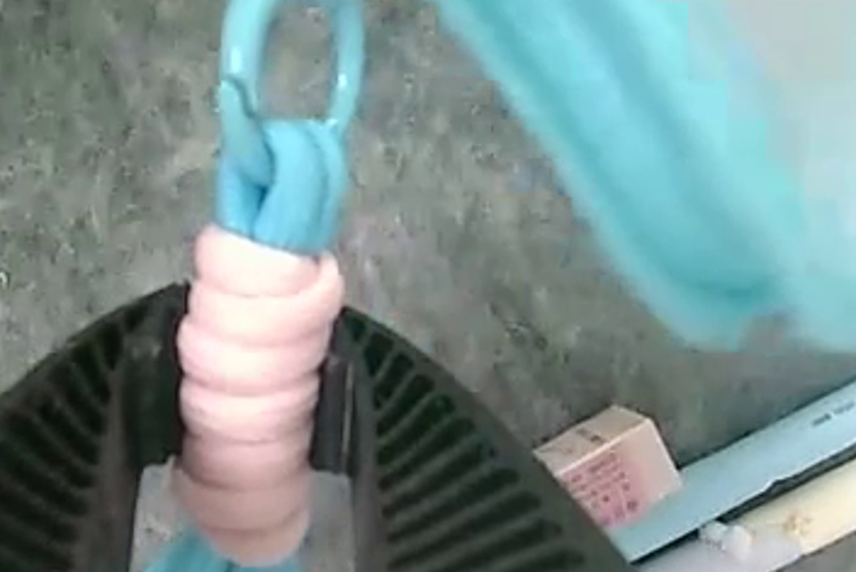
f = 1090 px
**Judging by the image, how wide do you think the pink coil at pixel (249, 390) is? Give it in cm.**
1.5cm

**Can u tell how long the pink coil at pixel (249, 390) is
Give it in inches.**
1.4in

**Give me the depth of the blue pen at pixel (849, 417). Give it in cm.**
23.2cm

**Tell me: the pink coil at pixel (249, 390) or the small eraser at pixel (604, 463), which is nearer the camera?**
The pink coil

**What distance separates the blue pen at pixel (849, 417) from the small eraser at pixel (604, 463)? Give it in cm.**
6.2cm

